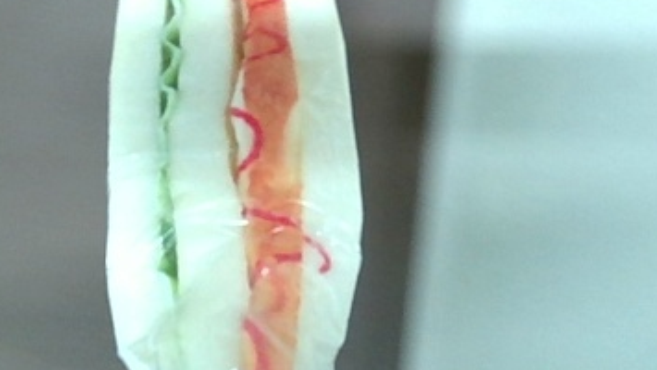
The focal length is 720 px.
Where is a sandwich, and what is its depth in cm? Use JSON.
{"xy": [234, 232], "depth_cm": 12.7}
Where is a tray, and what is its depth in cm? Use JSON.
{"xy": [654, 176], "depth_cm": 24.4}
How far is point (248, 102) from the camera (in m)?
0.14
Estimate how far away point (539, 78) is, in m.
0.24
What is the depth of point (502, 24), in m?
0.23
